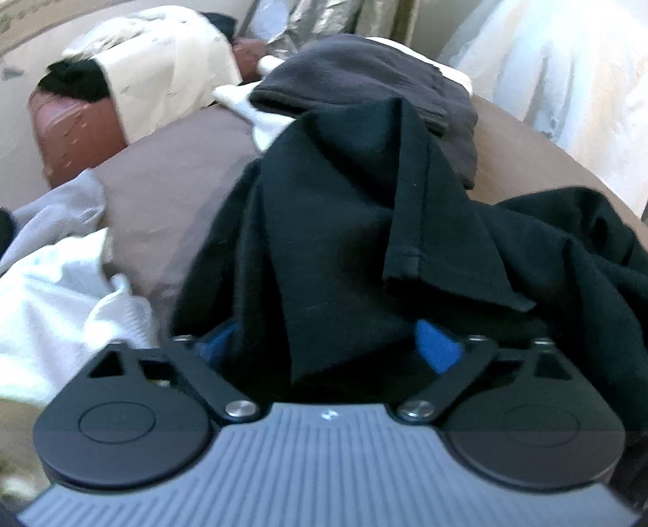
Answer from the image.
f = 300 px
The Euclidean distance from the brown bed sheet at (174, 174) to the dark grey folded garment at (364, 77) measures 9.3 inches.
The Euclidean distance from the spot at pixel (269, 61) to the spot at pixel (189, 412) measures 19.3 inches.
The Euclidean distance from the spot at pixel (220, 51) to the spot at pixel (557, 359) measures 19.1 inches.
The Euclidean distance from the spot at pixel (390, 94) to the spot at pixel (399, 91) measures 0.7 inches.
